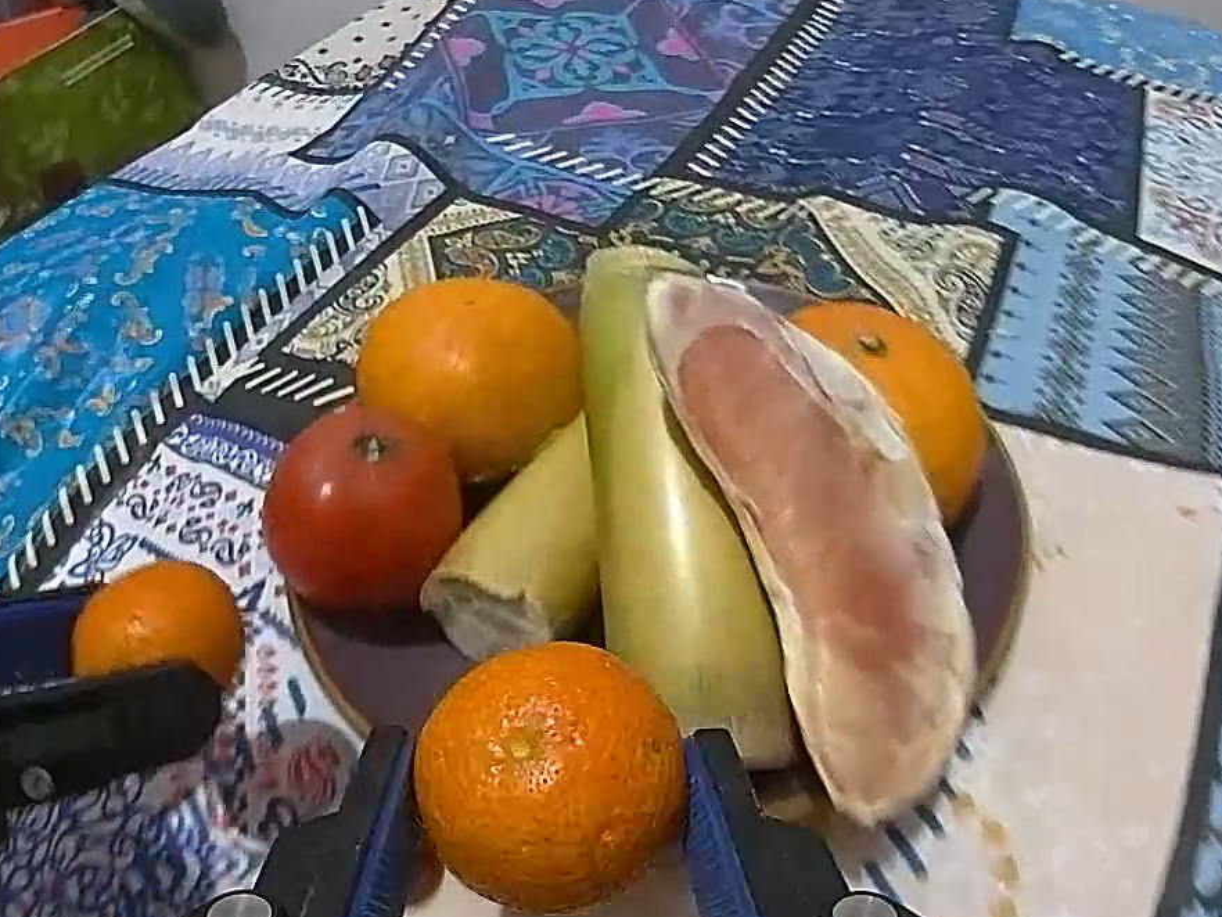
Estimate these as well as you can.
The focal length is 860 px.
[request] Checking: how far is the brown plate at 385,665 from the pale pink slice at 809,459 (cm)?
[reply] They're about 10.9 centimeters apart.
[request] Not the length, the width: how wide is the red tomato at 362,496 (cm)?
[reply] That'd be about 4.4 centimeters.
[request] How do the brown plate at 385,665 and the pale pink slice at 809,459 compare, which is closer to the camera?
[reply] The nearer one is the pale pink slice.
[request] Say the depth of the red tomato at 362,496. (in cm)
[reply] I'd say 18.5 centimeters.
